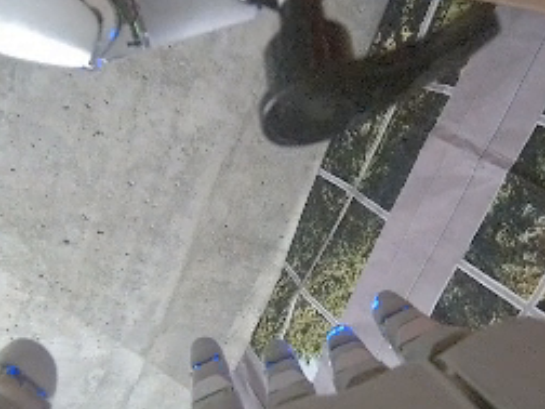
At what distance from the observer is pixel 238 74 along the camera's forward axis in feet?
2.784

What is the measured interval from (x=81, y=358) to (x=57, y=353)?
0.046 m

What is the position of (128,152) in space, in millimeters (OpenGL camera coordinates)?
(-235, 72, -816)

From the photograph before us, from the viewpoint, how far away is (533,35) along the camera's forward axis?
0.681 m

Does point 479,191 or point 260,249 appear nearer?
point 479,191

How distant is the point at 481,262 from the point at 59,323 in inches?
28.57

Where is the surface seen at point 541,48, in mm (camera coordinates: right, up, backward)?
(352, 181, -666)

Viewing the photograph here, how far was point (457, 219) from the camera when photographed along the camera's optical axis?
0.698m

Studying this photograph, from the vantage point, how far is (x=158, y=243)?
90.3 centimetres

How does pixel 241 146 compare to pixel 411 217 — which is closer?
pixel 411 217

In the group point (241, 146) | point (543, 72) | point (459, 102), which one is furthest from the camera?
point (241, 146)

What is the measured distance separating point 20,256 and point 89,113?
0.814ft

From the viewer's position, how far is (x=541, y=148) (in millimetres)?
629

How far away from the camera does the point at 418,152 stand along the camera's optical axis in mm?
788

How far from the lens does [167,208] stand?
886mm

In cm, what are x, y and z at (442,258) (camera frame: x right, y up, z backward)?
(24.7, -7.6, -70.0)

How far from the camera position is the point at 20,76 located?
2.335 ft

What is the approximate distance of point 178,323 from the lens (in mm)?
998

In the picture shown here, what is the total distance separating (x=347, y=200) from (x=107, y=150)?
0.418 metres

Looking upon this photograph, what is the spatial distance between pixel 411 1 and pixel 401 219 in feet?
1.134

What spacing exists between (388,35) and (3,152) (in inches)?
25.63

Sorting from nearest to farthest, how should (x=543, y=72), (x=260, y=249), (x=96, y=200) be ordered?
1. (x=543, y=72)
2. (x=96, y=200)
3. (x=260, y=249)

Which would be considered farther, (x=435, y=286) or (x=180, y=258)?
(x=180, y=258)
